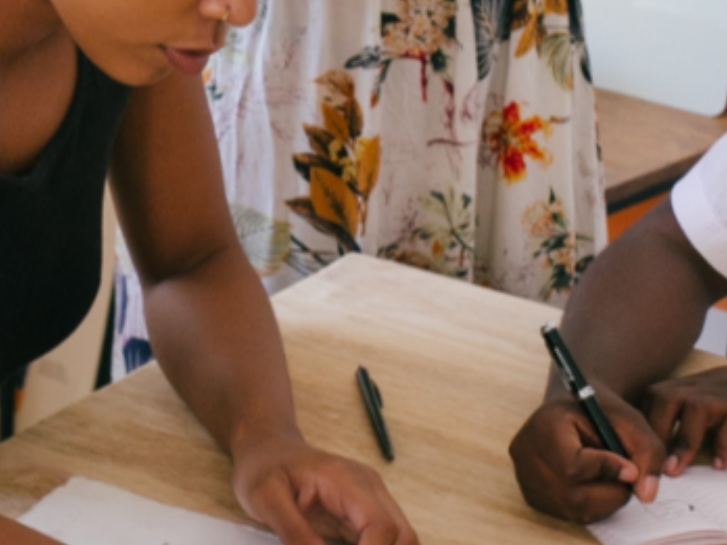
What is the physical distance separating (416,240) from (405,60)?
0.68 ft

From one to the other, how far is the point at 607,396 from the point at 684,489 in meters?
0.10

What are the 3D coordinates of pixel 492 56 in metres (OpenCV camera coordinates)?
(0.14, -0.24, 1.88)

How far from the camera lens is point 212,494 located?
120 centimetres

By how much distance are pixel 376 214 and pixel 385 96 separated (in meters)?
0.13

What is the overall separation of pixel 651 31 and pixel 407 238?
96 cm

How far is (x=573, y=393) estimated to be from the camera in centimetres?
127

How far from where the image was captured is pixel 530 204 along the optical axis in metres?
1.93

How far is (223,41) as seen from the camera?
1.20 m

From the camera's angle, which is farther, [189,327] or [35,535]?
[189,327]

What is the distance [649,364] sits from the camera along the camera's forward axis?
1.40 meters

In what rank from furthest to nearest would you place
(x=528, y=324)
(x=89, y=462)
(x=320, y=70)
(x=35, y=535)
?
(x=320, y=70) → (x=528, y=324) → (x=89, y=462) → (x=35, y=535)

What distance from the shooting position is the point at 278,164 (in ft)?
5.88

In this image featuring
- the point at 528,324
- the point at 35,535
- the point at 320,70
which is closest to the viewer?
the point at 35,535

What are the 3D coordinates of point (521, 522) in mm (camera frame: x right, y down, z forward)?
(111, 178, 1182)

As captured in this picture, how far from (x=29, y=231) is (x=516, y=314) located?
1.54 ft

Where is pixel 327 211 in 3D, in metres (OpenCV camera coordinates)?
(-0.04, -0.07, 1.79)

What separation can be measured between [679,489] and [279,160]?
70cm

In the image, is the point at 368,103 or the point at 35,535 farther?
the point at 368,103

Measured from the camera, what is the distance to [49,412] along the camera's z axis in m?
2.87

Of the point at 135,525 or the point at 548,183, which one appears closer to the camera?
the point at 135,525

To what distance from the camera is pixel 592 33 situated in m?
2.75

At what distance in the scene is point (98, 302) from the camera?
2.69m
